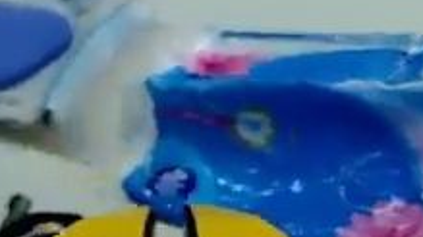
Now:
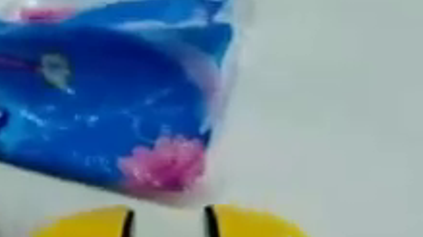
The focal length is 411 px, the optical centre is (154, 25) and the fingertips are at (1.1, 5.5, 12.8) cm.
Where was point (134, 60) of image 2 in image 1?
[345, 121]
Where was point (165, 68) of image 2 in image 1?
[381, 130]
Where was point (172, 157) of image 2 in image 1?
[394, 226]
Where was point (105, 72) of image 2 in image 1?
[312, 132]
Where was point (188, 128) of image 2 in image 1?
[406, 194]
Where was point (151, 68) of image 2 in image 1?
[365, 129]
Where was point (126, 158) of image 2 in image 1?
[344, 228]
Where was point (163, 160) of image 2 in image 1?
[384, 230]
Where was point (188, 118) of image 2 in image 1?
[406, 183]
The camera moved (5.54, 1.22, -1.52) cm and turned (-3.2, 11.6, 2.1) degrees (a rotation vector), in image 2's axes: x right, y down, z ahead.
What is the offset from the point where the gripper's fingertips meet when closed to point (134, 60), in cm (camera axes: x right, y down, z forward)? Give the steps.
Same point in image 1: (345, 121)
Lens distortion: too large to triangulate
Depth: about 17.5 cm
Right of the camera = (x - centre x) * depth / focal length = (134 - 154) * 17.5 / 411 = -0.9 cm
Down from the camera = (y - centre y) * depth / focal length = (60 - 25) * 17.5 / 411 = 1.5 cm
From the fingertips = (right, down, depth) - fingertips = (-0.9, 1.5, 17.5) - (1.1, 5.5, 12.8) = (-2.0, -4.0, 4.7) cm
Between the fingers? no
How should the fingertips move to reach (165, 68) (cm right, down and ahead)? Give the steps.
Same point in image 1: (381, 130)
Lens distortion: too large to triangulate
Depth: about 17.0 cm
Right of the camera = (x - centre x) * depth / focal length = (165 - 154) * 17.0 / 411 = 0.5 cm
Down from the camera = (y - centre y) * depth / focal length = (68 - 25) * 17.0 / 411 = 1.8 cm
From the fingertips = (right, down, depth) - fingertips = (0.5, 1.8, 17.0) - (1.1, 5.5, 12.8) = (-0.6, -3.7, 4.2) cm
Between the fingers? no
